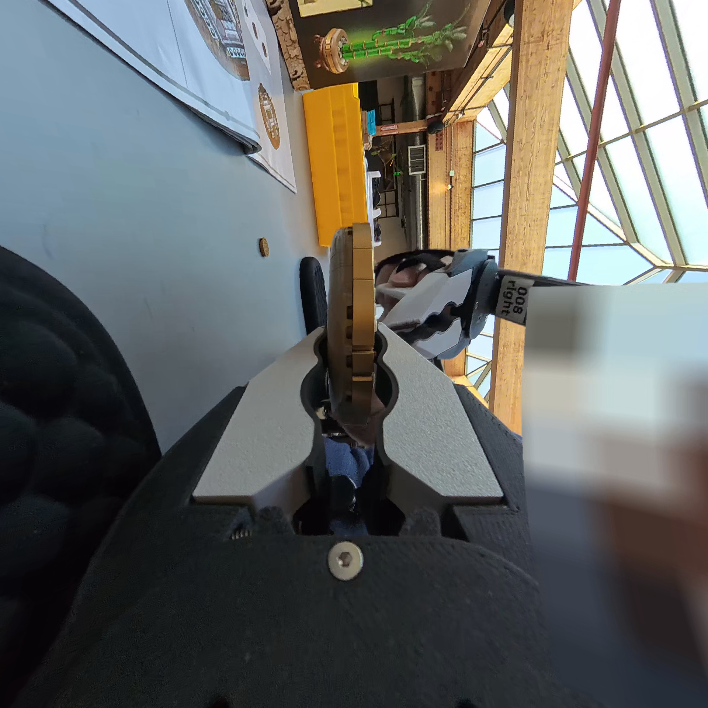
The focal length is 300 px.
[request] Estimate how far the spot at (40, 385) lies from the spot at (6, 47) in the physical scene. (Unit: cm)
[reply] 8.9 cm
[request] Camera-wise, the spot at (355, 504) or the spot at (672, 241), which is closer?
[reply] The spot at (355, 504)
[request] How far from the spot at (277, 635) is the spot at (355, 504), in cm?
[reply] 22.1 cm
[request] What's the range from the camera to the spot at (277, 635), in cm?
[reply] 4.2 cm
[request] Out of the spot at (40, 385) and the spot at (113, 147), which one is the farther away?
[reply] The spot at (113, 147)
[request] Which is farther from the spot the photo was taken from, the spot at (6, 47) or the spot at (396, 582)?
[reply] The spot at (6, 47)
